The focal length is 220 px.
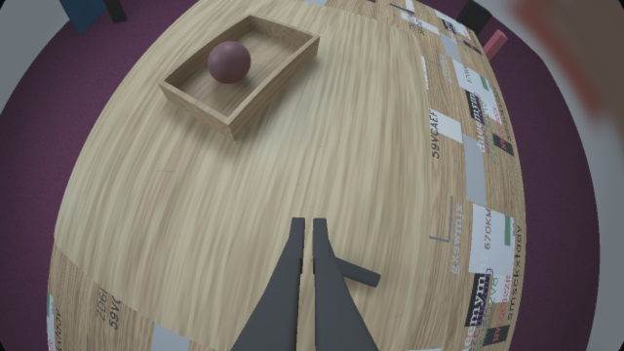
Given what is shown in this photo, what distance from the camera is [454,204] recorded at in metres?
0.19

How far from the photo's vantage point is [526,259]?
2.668 ft

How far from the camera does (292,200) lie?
6.65 inches

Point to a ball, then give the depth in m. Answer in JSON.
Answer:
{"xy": [229, 62], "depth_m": 0.164}

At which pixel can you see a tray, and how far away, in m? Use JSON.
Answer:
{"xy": [265, 58], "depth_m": 0.216}

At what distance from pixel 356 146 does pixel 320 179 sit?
1.83 inches

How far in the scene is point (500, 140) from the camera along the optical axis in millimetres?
231

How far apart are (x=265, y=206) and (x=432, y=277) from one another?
0.16 metres

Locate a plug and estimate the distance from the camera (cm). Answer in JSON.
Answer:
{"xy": [357, 273], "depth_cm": 14.4}

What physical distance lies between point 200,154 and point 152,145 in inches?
2.20

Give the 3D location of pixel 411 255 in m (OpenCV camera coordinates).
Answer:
(0.084, 0.068, 0.164)

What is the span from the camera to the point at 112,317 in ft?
0.36

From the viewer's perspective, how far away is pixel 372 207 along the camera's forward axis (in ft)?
0.57

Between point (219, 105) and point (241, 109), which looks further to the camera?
point (219, 105)

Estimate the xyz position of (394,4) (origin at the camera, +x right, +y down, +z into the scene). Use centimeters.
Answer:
(16.5, -34.4, 32.6)

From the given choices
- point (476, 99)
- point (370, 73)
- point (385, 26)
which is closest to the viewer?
point (370, 73)

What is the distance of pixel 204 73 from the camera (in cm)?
20.0

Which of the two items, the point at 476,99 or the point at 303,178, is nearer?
the point at 303,178

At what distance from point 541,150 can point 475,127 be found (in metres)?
2.06

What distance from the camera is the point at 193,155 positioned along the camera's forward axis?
0.562 feet
